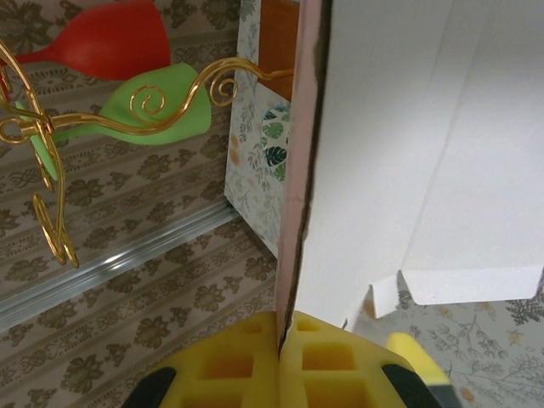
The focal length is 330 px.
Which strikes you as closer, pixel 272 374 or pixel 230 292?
pixel 272 374

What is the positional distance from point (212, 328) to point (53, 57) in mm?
562

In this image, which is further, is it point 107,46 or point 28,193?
point 28,193

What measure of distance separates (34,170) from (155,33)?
0.302 m

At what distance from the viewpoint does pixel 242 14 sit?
1.659ft

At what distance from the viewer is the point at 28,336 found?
632 mm

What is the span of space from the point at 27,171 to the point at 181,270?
0.382m

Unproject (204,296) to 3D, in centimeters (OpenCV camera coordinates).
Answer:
(-15.7, 20.8, 74.5)

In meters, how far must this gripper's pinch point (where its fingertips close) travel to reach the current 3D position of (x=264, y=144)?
0.429

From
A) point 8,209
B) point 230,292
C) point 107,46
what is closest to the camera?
point 107,46

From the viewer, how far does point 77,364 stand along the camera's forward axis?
24.37 inches

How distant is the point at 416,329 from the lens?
48.0cm

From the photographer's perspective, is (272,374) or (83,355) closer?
(272,374)

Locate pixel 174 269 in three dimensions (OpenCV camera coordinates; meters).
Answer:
(-0.233, 0.154, 0.772)

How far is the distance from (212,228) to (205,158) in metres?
0.211

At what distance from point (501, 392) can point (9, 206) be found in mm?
735

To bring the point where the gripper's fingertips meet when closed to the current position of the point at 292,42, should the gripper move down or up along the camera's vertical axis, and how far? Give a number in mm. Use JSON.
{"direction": "up", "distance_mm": 241}

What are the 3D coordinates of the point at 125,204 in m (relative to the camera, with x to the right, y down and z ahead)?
(-0.300, 0.001, 0.664)

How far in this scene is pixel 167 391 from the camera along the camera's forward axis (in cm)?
5.7

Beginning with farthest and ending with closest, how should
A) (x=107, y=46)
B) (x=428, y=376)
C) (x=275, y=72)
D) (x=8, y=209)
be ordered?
(x=8, y=209), (x=275, y=72), (x=107, y=46), (x=428, y=376)

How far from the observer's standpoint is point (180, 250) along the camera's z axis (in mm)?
807

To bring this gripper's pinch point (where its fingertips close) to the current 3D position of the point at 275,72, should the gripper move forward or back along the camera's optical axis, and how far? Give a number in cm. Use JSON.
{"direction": "forward", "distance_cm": 29.2}

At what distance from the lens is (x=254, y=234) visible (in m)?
0.872

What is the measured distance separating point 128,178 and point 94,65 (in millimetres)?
306

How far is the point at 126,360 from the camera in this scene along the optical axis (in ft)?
2.089

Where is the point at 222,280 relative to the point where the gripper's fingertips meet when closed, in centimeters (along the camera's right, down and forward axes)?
(-12.3, 14.5, 68.3)

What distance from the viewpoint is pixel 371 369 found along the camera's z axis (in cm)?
6.2
